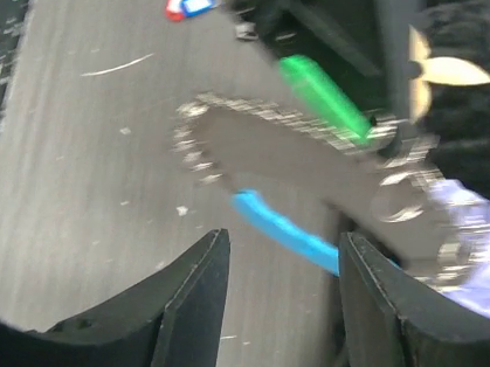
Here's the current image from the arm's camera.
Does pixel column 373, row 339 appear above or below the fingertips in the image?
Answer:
below
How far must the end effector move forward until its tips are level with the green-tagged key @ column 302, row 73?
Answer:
8 cm
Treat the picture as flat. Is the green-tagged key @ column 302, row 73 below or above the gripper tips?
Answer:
above
